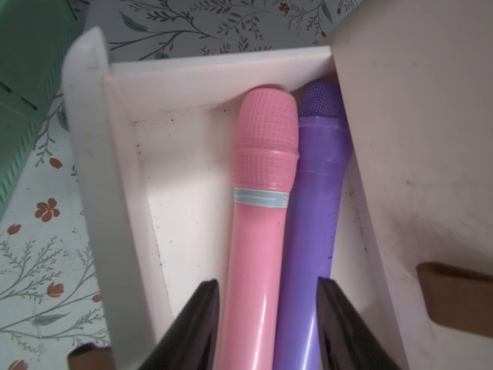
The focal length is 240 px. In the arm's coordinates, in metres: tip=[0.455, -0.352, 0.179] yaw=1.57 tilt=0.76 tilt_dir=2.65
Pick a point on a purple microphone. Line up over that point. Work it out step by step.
Purple microphone: at (318, 166)
Going straight down, the gripper lands at: (226, 261)
Offset right in the image ≈ 0.053 m
Offset up in the image ≈ 0.055 m
Image right, in the arm's axes = (cos(yaw), sin(yaw)) = (cos(1.57), sin(1.57)) = (0.001, 1.000)
Image up, in the arm's axes = (-sin(yaw), cos(yaw)) = (-1.000, 0.001)
Move = offset right × image right + offset up × image up = 0.053 × (0.001, 1.000) + 0.055 × (-1.000, 0.001) = (-0.055, 0.053) m
New position = tip + move = (0.455, -0.352) + (-0.055, 0.053) = (0.400, -0.299) m
Length of the move = √((-0.055)² + 0.053²) = 0.076 m
Lined up already (within 0.02 m)? 0.076 ≥ 0.02, so no
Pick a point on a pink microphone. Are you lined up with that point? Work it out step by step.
Pink microphone: at (264, 166)
Going straight down, the gripper lands at: (226, 261)
Offset right in the image ≈ 0.016 m
Offset up in the image ≈ 0.053 m
Image right, in the arm's axes = (cos(yaw), sin(yaw)) = (cos(1.57), sin(1.57)) = (0.001, 1.000)
Image up, in the arm's axes = (-sin(yaw), cos(yaw)) = (-1.000, 0.001)
Move = offset right × image right + offset up × image up = 0.016 × (0.001, 1.000) + 0.053 × (-1.000, 0.001) = (-0.053, 0.016) m
New position = tip + move = (0.455, -0.352) + (-0.053, 0.016) = (0.402, -0.336) m
Length of the move = √((-0.053)² + 0.016²) = 0.055 m
Lined up (within 0.02 m)? 0.055 ≥ 0.02, so no
